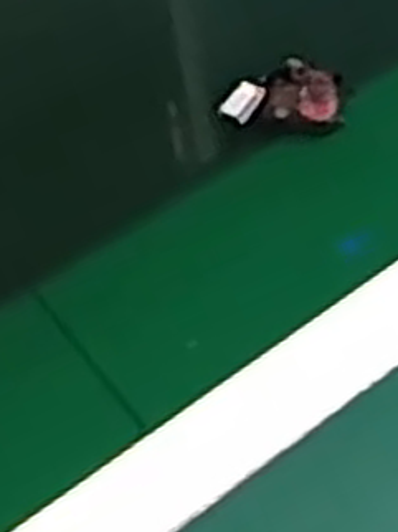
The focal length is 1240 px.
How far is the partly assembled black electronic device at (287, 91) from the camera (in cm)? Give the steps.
Endpoints: (218, 103), (343, 111)
Physical size ≈ 6.4 cm
Apparent size = √((343 - 218)² + (111 - 103)²) = 125 px
Depth = focal length × physical size / apparent size = 1240 × 6.4 / 125 = 63.5 cm
